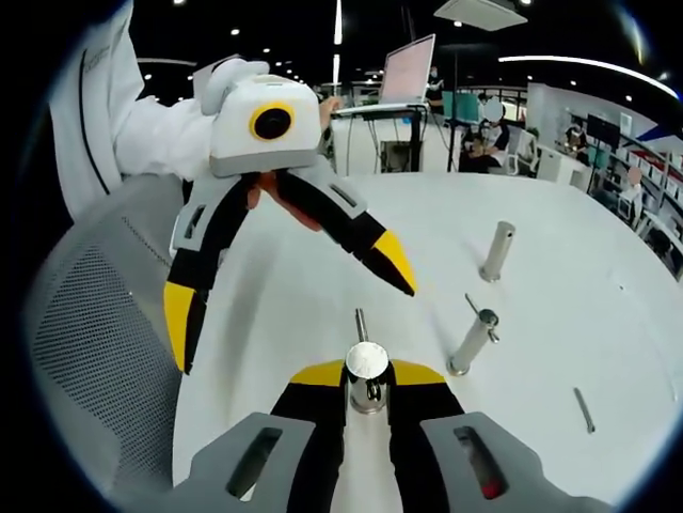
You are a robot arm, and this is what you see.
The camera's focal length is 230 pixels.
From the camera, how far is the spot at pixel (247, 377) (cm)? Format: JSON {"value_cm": 14.5}
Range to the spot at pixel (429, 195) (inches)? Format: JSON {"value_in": 15.9}
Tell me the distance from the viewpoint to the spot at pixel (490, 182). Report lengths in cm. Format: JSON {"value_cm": 48.2}
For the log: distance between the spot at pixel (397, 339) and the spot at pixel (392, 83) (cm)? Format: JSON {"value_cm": 83.1}
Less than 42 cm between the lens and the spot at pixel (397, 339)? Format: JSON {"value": true}
